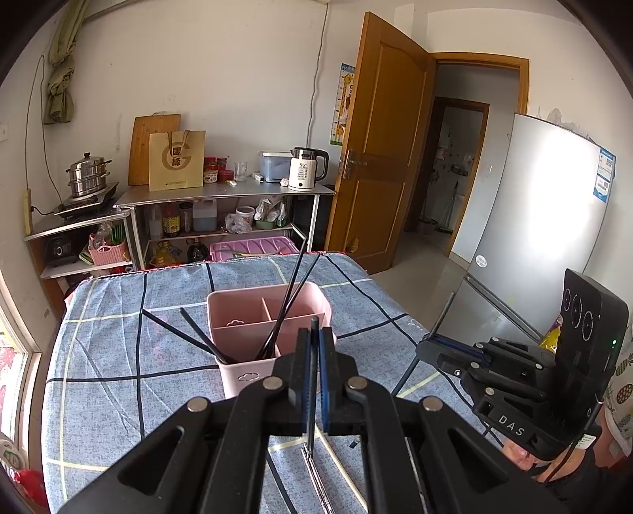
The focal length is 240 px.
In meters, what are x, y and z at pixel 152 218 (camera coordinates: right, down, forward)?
(-0.952, -0.322, 1.199)

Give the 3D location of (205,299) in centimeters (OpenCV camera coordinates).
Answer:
(-22.0, 5.6, 46.1)

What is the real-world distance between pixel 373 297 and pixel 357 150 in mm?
1076

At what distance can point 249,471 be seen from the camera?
4.3 centimetres

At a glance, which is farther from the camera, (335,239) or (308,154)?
(335,239)

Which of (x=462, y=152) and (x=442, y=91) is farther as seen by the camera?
(x=462, y=152)

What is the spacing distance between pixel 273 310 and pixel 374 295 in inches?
12.00

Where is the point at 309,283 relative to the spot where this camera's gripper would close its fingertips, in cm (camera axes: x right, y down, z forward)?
(-0.4, -1.9, 20.5)

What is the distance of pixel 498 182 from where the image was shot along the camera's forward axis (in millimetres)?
1932

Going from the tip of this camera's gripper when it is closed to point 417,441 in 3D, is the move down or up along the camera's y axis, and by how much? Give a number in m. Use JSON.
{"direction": "down", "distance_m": 0.020}

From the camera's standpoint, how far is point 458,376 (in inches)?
5.44

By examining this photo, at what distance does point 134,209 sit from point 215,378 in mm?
1015

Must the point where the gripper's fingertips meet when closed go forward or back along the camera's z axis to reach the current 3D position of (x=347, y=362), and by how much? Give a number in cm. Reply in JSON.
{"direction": "back", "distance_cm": 3.5}

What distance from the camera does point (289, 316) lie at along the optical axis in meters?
0.342

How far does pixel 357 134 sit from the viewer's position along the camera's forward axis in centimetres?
122.7

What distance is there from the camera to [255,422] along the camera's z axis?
0.060 meters

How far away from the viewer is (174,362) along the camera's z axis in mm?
325

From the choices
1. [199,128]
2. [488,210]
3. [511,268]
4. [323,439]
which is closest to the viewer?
[323,439]

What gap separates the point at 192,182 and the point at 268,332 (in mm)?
1173

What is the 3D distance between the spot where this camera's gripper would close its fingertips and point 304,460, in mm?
229

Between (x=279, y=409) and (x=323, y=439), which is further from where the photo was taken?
(x=323, y=439)

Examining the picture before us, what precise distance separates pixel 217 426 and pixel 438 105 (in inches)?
142.25

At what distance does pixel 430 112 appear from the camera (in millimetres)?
1431

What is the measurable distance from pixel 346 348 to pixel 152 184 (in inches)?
48.49

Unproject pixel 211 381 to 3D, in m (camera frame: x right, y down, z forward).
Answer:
(-0.151, 0.164, 0.317)

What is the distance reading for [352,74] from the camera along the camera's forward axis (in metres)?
1.370

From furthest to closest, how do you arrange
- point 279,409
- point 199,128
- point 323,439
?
point 199,128 > point 323,439 > point 279,409
